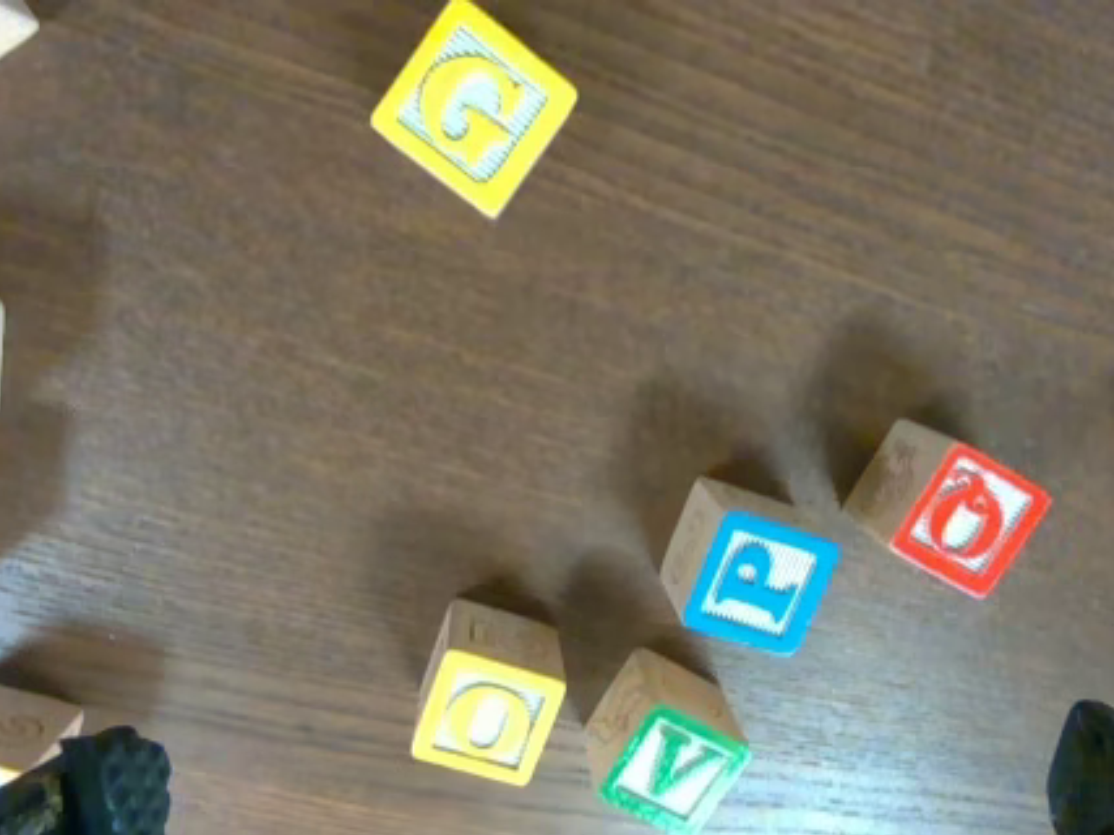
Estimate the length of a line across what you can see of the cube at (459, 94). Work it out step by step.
True span ≈ 3.0 cm
Edge pixels: (413, 61), (539, 153)
Span in the image = √((539 − 413)² + (153 − 61)²) = 156 px
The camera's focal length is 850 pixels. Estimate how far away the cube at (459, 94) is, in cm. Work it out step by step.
Depth = focal length × true span / span in the image = 850 × 3.0 / 156 = 16.3 cm
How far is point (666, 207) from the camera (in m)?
0.21
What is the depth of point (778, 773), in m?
0.25
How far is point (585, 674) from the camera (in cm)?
23.6
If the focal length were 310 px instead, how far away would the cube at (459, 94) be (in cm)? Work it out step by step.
Depth = focal length × true span / span in the image = 310 × 3.0 / 156 = 6.0 cm
